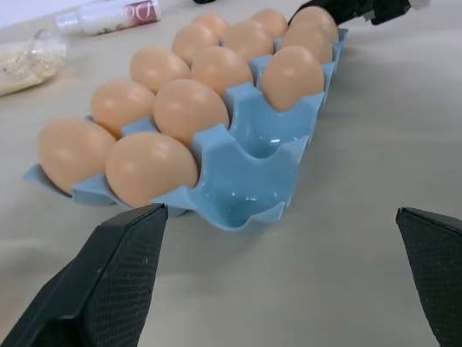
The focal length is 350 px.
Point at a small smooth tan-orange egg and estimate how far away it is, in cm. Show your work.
Pixel: (74, 146)
Edge pixels: (44, 170), (103, 128)
Span in pixels = √((103 − 44)² + (170 − 128)²) = 72 px
Real span ≈ 3.8 cm
Distance from the camera = focal length × real span ÷ span in pixels = 350 × 3.8 ÷ 72 = 18.5 cm
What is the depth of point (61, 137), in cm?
17.8
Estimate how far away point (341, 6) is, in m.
0.293
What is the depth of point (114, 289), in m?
0.067
